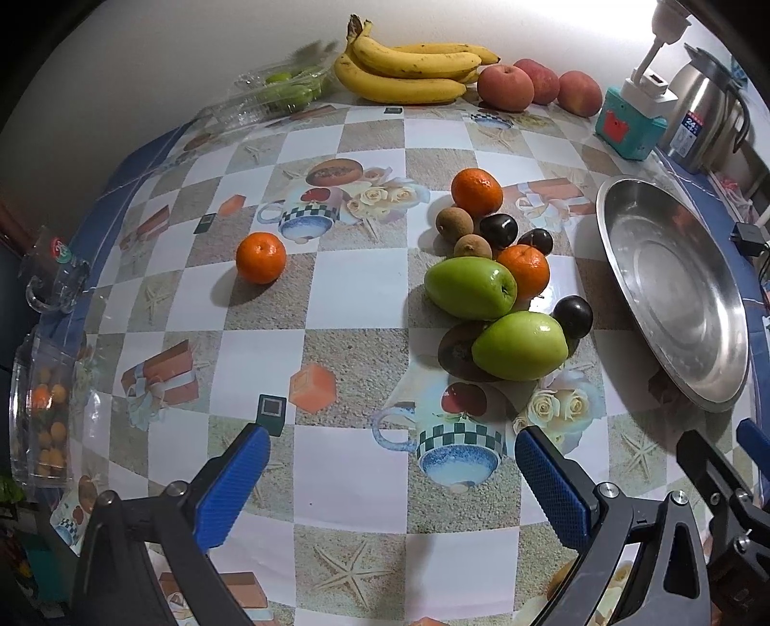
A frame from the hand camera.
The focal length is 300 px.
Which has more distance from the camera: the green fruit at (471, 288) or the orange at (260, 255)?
the orange
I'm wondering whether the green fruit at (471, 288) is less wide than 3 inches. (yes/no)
yes
